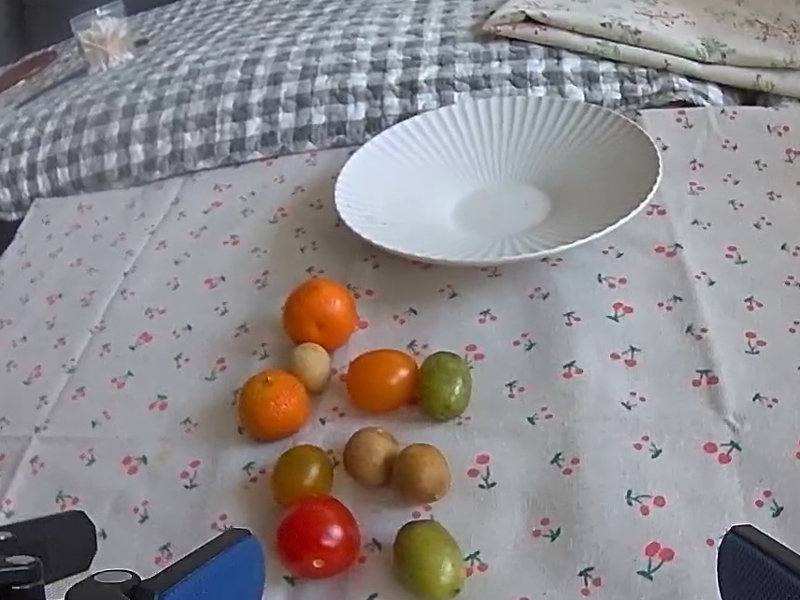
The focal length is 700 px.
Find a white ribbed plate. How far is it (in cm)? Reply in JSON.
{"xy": [473, 181], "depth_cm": 49.8}
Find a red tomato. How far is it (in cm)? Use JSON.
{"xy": [317, 539], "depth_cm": 27.9}
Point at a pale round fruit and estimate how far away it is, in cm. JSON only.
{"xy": [369, 455], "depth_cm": 31.5}
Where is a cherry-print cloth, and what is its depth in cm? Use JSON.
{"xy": [795, 350], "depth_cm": 35.6}
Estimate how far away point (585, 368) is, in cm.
36.2
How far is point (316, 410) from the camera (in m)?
0.365
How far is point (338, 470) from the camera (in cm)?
33.3
